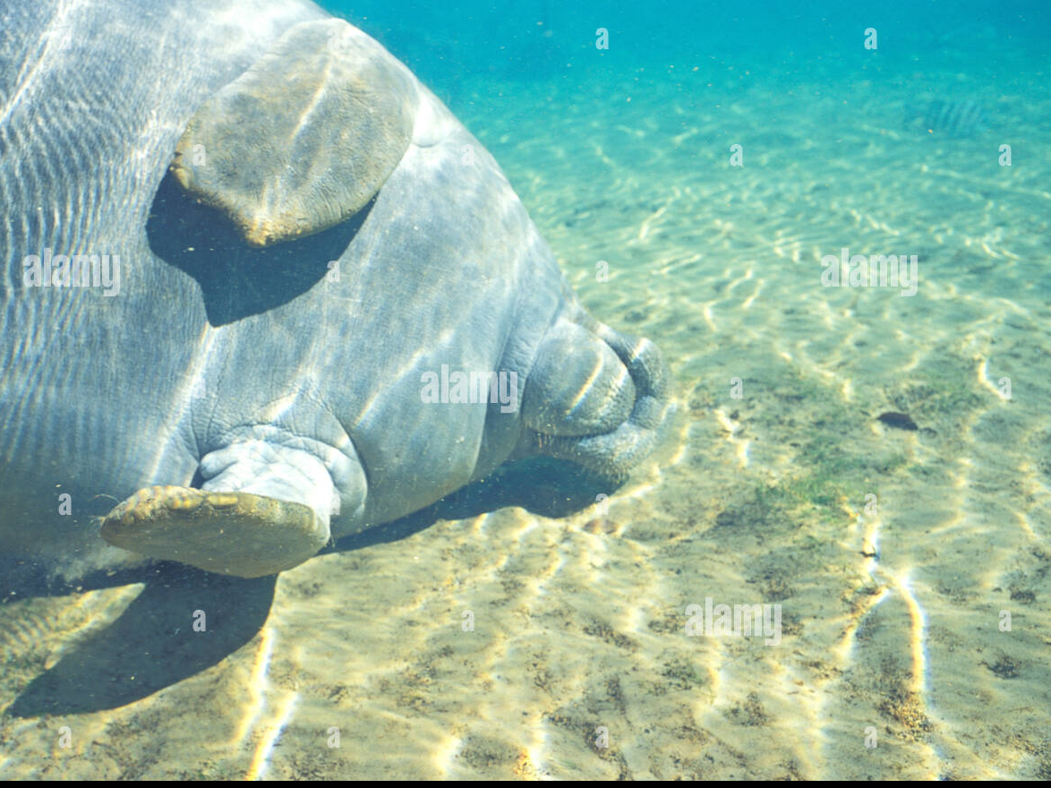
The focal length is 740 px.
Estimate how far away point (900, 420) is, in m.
5.44
